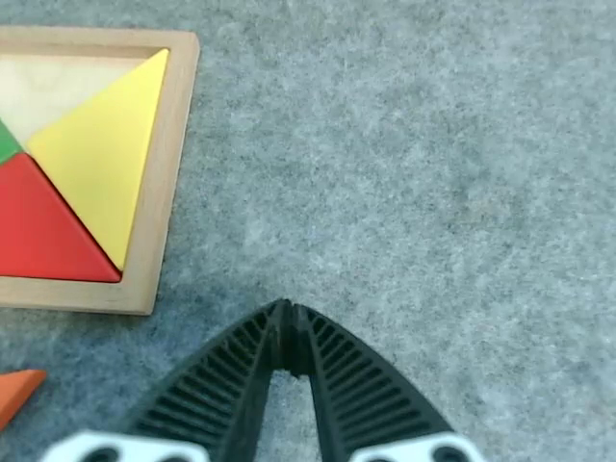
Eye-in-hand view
<question>How far from the camera would you say the point at [493, 401] is?</question>
<answer>14 cm.</answer>
<question>Camera distance of the point at [507, 112]?</question>
<answer>18 cm.</answer>
<question>So how far away from us is the point at [315, 442] in this picture?</question>
<answer>14 cm.</answer>
<question>Estimate how far from the lens the point at [512, 163] is.</question>
<answer>17 cm.</answer>
<question>What depth would a depth sensor at the camera report for the point at [471, 257]?</question>
<answer>16 cm.</answer>
<question>Find the distance between the point at [129, 171] and the camera.</question>
<answer>16 cm.</answer>
<question>Quick check: how far is the point at [493, 401] from the point at [315, 442]?</question>
<answer>6 cm.</answer>
